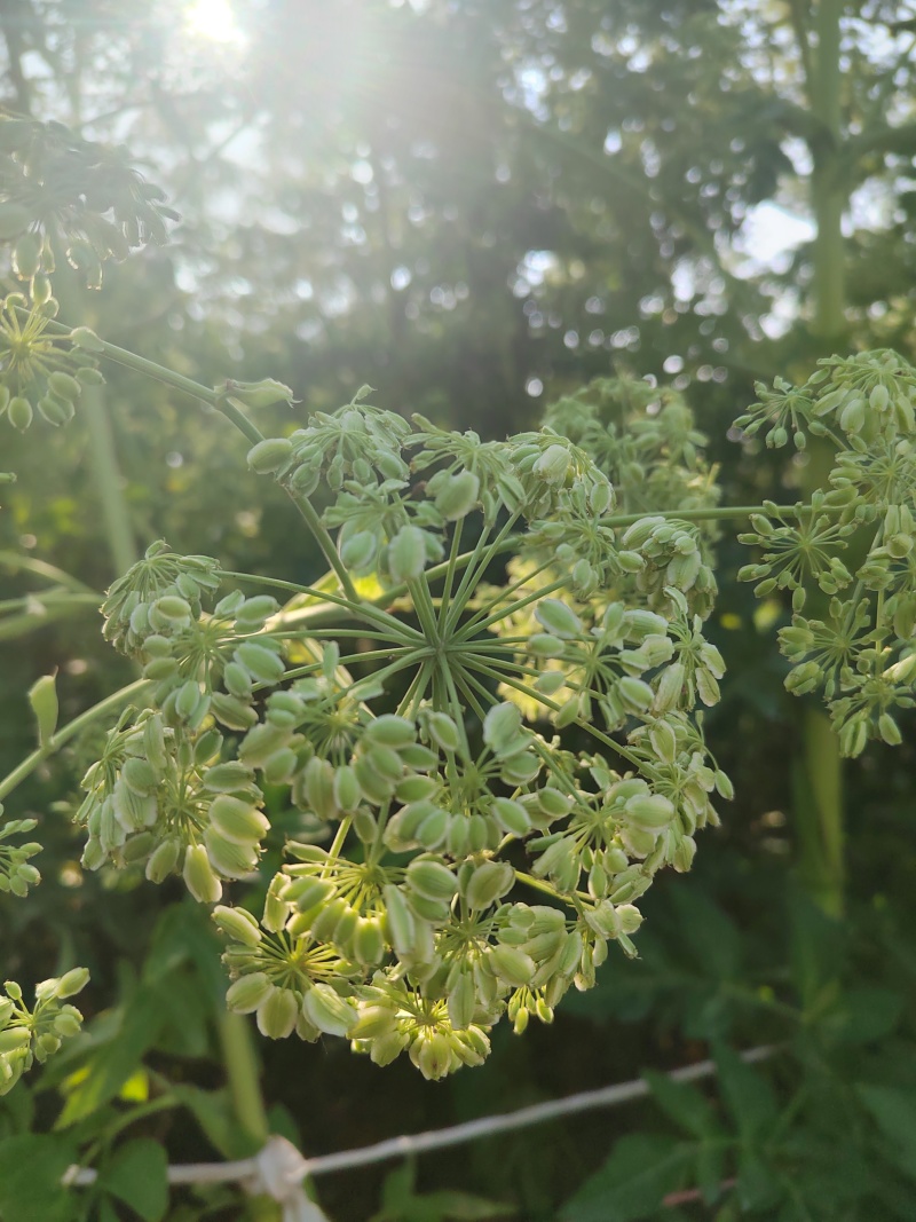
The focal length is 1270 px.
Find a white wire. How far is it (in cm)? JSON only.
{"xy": [431, 1137], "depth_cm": 42.0}
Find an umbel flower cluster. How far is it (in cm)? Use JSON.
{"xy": [420, 736], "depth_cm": 26.3}
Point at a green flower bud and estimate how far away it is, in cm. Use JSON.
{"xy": [44, 708], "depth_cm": 30.5}
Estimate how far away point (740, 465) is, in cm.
54.0
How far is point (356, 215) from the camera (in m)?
0.603
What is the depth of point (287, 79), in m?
0.512
